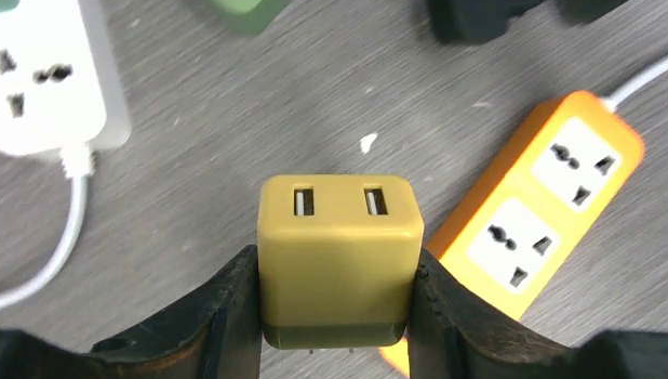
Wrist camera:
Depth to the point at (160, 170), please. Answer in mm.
Around 236 mm
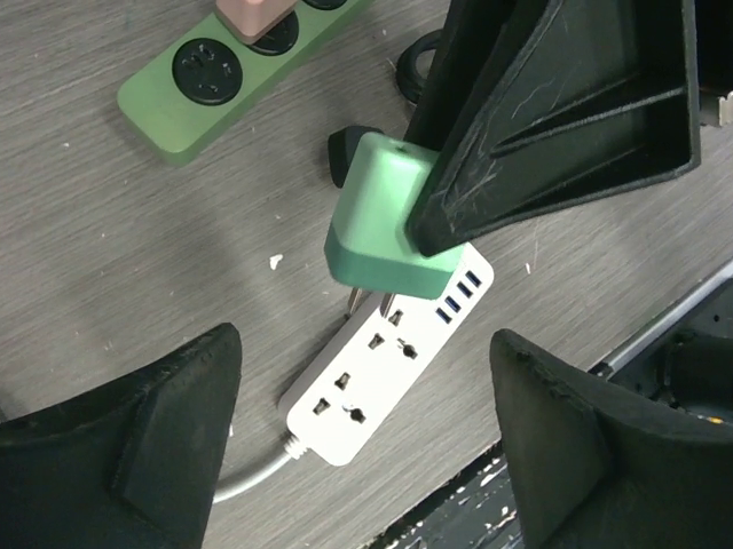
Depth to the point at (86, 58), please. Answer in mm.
Around 276 mm
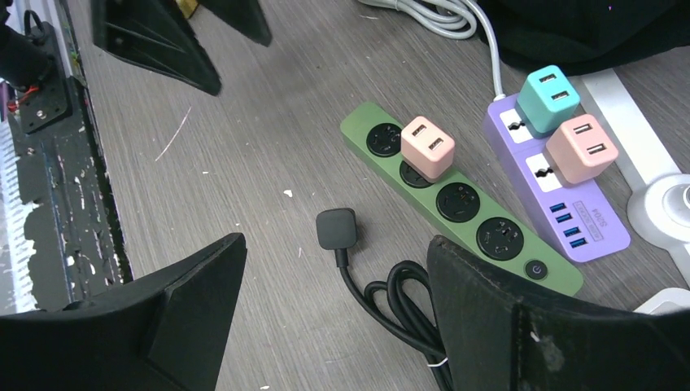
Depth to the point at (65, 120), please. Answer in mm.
Around 469 mm
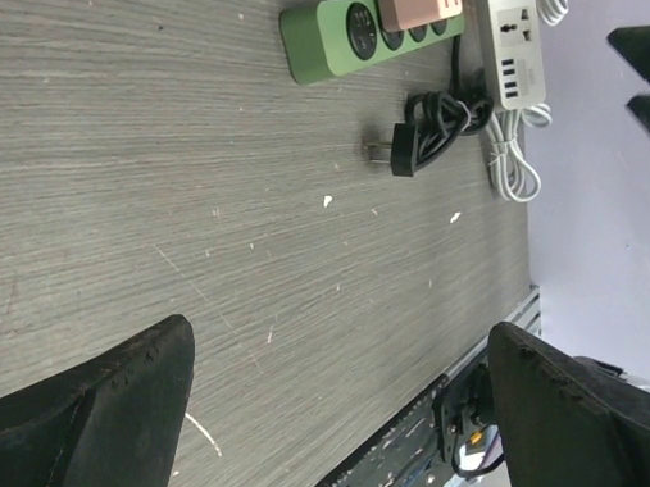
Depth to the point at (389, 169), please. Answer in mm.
Around 460 mm
